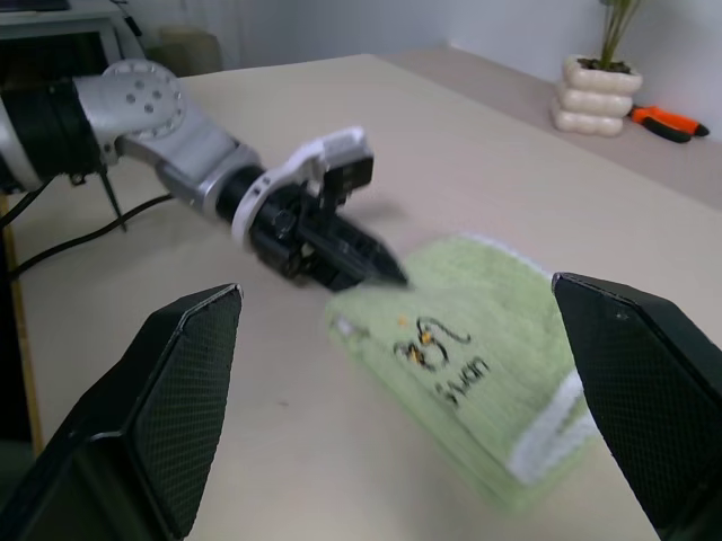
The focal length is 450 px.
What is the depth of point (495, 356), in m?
0.283
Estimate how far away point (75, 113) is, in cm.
26.6
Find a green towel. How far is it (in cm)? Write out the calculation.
Pixel: (467, 344)
Edge pixels: (406, 270), (580, 454)
Span in pixels = √((580 − 406)² + (454 − 270)²) = 253 px
Real span ≈ 16.7 cm
Depth = focal length × real span / span in pixels = 450 × 16.7 / 253 = 29.7 cm
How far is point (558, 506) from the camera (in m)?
0.213
